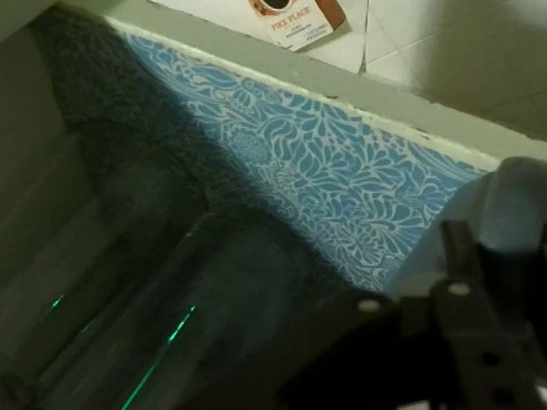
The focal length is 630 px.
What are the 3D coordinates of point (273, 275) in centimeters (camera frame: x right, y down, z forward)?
(0.1, 3.8, 34.1)

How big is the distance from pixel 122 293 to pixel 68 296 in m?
0.025

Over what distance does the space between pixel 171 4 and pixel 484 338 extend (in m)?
0.736

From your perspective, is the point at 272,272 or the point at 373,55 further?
the point at 373,55

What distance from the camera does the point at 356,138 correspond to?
0.892 feet

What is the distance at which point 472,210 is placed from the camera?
0.552 ft

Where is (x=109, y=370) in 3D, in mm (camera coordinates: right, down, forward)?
(-72, 75, 302)

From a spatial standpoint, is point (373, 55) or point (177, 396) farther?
point (373, 55)

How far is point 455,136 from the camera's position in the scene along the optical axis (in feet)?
0.825

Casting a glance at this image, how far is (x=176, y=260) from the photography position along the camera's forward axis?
13.28 inches

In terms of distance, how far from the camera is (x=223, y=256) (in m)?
0.338

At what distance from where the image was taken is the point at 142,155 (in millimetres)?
356

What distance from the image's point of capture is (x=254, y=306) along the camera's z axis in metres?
0.335

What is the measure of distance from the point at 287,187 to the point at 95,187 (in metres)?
0.115

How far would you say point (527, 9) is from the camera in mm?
566

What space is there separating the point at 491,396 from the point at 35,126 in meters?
0.312

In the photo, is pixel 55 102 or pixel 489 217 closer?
pixel 489 217

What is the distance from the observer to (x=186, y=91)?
303 mm

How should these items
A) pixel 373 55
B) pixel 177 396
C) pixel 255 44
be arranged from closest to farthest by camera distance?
1. pixel 255 44
2. pixel 177 396
3. pixel 373 55

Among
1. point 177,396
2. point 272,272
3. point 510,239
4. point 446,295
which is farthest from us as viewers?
point 272,272

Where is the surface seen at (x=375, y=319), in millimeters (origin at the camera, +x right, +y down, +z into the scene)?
(19, 21, 114)

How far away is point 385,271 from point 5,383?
0.599 feet

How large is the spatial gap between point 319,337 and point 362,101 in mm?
170
